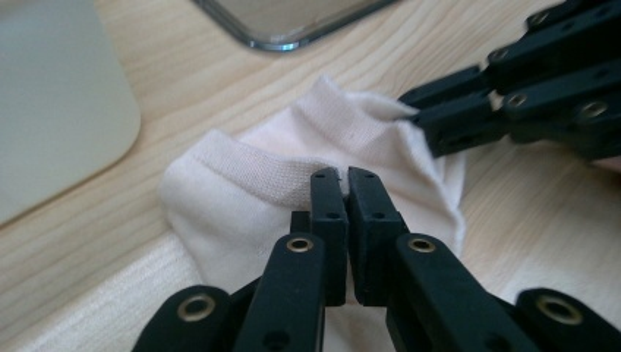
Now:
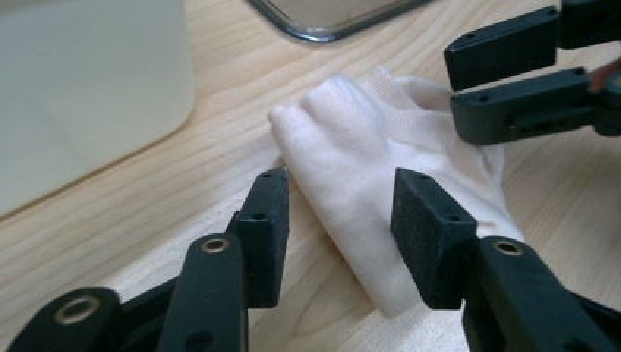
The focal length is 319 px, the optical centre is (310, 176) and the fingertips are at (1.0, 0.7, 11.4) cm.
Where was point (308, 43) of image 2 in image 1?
[268, 53]
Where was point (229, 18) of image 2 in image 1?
[186, 32]
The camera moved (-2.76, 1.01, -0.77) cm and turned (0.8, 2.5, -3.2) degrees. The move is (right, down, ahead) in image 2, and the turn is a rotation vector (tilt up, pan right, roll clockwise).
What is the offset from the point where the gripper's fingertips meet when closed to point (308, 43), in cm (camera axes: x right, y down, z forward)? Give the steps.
In image 1: (268, 53)
Lens distortion: small
With the camera's turn undone = (268, 53) rotated by (-0.8, -2.5, 3.2) degrees = (261, 55)
Parallax in x = 261 - 308 = -47 px
Pixels from centre = 261 - 310 = -49 px
Depth = (focal length · move right - pixels from centre · move ahead) / parallax = (319 · (-2.76) - (-49) · (-0.77)) / (-47) = (-880.44 - 37.73) / (-47) = -918.17 / (-47) = 19.5 cm
Right of the camera = (x - centre x) · depth / focal length = (308 - 310) · 19.5 / 319 = -0.1 cm
Down from the camera = (y - centre y) · depth / focal length = (43 - 176) · 19.5 / 319 = -8.1 cm
Offset = (right, down, depth) - fingertips = (-0.1, -8.1, 19.5) - (1.0, 0.7, 11.4) = (-1.1, -8.8, 8.1) cm
Would closing now pinch that exact spot? no
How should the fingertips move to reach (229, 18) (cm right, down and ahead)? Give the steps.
In image 1: (186, 32)
Lens distortion: small
With the camera's turn undone = (186, 32) rotated by (-0.8, -2.5, 3.2) degrees = (179, 28)
Parallax in x = 179 - 229 = -50 px
Pixels from centre = 179 - 310 = -131 px
Depth = (focal length · move right - pixels from centre · move ahead) / parallax = (319 · (-2.76) - (-131) · (-0.77)) / (-50) = (-880.44 - 100.87) / (-50) = -981.31 / (-50) = 19.6 cm
Right of the camera = (x - centre x) · depth / focal length = (229 - 310) · 19.6 / 319 = -5.0 cm
Down from the camera = (y - centre y) · depth / focal length = (18 - 176) · 19.6 / 319 = -9.7 cm
Offset = (right, down, depth) - fingertips = (-5.0, -9.7, 19.6) - (1.0, 0.7, 11.4) = (-6.0, -10.4, 8.2) cm
Would closing now pinch that exact spot? no
